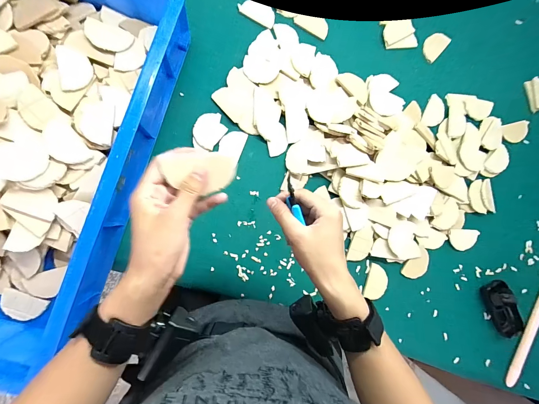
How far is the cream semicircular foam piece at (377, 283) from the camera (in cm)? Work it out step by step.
Opposite edges: (380, 265), (371, 300)
Real size ≈ 7.0 cm
Apparent size = √((380 − 371)² + (300 − 265)²) = 36 px
Focal length ≈ 270 px
Depth = focal length × real size ÷ apparent size = 270 × 7.0 ÷ 36 = 52.5 cm
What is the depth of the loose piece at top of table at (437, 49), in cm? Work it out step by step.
Opposite edges: (446, 35), (425, 59)
Real size ≈ 6.8 cm
Apparent size = √((446 − 425)² + (59 − 35)²) = 32 px
Depth = focal length × real size ÷ apparent size = 270 × 6.8 ÷ 32 = 57.4 cm
